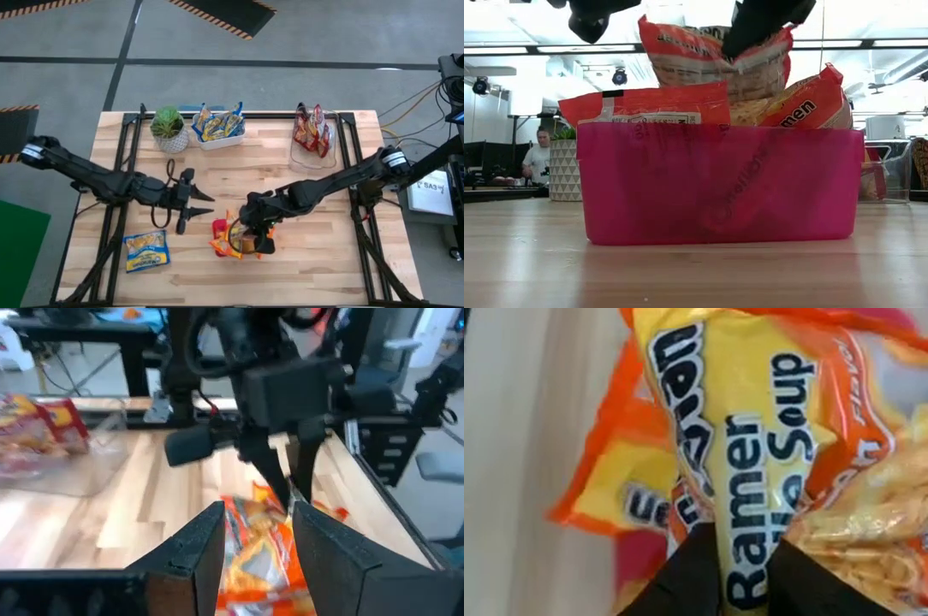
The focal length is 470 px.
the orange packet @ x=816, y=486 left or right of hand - Right
